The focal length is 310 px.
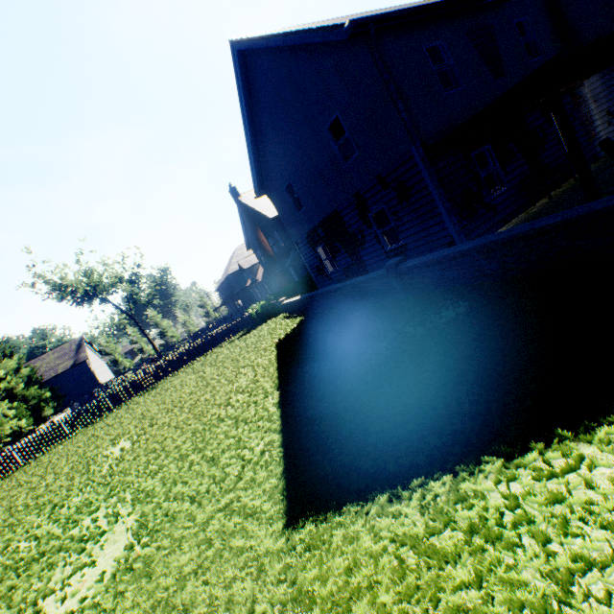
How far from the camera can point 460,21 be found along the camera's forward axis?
10.0 meters

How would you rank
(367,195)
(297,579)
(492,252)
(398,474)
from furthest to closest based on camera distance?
1. (367,195)
2. (492,252)
3. (398,474)
4. (297,579)

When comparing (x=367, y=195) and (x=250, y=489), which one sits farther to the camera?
(x=367, y=195)

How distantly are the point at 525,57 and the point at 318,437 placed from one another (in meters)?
15.2

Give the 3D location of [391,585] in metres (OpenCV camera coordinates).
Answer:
(0.54, 1.79, 1.97)

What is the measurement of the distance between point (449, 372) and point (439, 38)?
36.4 feet

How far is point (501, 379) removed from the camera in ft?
10.7

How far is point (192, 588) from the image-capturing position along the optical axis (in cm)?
279

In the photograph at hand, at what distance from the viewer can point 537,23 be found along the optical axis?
11.7m

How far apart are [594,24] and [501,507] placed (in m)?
17.9

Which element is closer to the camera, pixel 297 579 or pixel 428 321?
pixel 297 579

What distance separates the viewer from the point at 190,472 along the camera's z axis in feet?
16.6

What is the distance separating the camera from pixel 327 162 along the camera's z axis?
480 inches

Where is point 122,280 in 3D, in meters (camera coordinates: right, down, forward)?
(-31.85, -4.55, 52.94)

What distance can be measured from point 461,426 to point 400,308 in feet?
15.7

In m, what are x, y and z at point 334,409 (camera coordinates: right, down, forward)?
(0.41, 1.53, 4.59)

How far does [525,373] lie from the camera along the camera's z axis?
3145mm

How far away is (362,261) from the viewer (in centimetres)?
1346

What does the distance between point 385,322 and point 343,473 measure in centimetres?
440

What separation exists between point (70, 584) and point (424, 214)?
10981mm

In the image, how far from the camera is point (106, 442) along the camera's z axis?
10.8 m

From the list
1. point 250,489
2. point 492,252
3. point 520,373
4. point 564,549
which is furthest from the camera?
point 492,252

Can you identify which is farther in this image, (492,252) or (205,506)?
(492,252)
